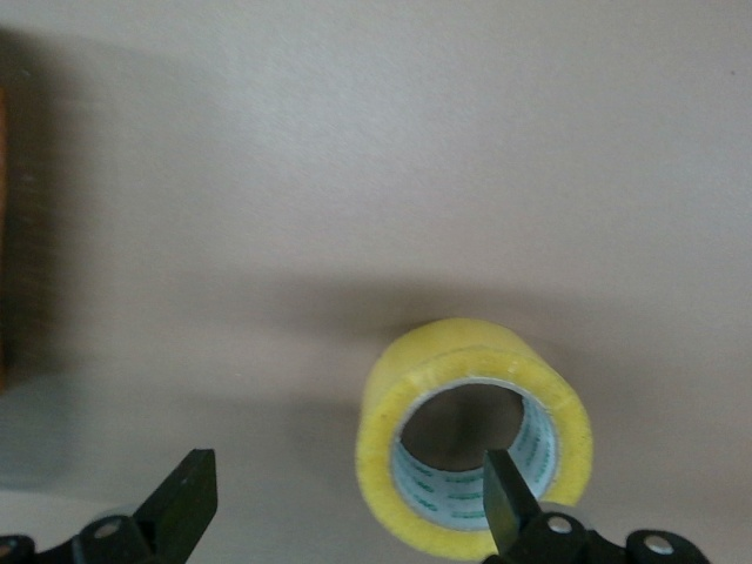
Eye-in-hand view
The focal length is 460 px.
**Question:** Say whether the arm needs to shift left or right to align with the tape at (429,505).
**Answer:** Right.

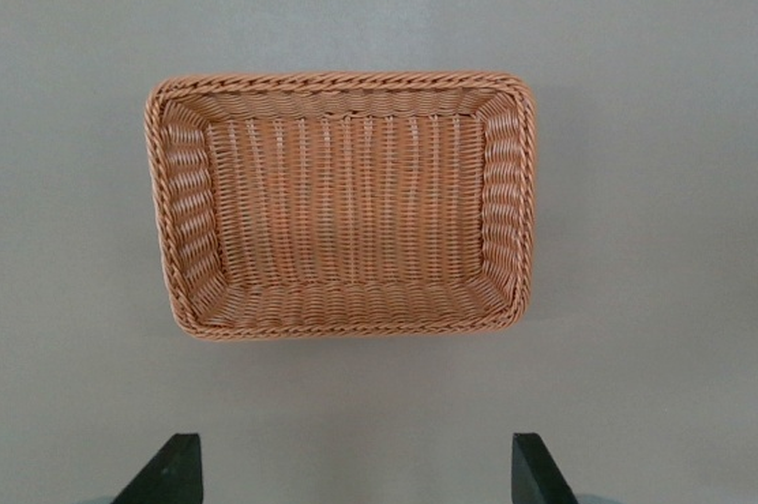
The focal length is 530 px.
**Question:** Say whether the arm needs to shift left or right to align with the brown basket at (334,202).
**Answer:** Left.

